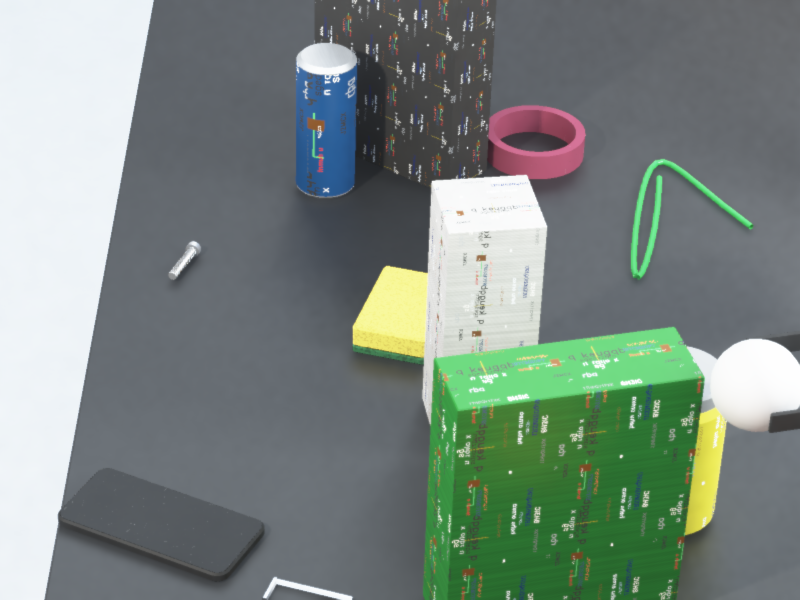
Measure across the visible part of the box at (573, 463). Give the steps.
True span ~ 17.8 cm
Endpoints: (429, 463), (693, 463)
Apparent span = 693 - 429 = 264 px
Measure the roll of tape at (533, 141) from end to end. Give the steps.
True span ~ 8.7 cm
Endpoints: (488, 139), (583, 145)
Apparent span = sqrt((583 - 488)**2 + (145 - 139)**2) = 95 px
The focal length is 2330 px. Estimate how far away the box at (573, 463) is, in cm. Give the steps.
Distance = focal length * true span / apparent span = 2330 * 17.8 / 264 = 157.1 cm
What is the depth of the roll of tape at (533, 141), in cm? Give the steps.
Distance = focal length * true span / apparent span = 2330 * 8.7 / 95 = 213.4 cm
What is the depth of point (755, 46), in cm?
235.0
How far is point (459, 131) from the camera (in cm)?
207.2
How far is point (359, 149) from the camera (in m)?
2.15
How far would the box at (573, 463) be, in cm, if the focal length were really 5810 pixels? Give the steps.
Distance = focal length * true span / apparent span = 5810 * 17.8 / 264 = 391.7 cm
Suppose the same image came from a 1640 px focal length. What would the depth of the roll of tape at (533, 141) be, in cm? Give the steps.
Distance = focal length * true span / apparent span = 1640 * 8.7 / 95 = 150.2 cm
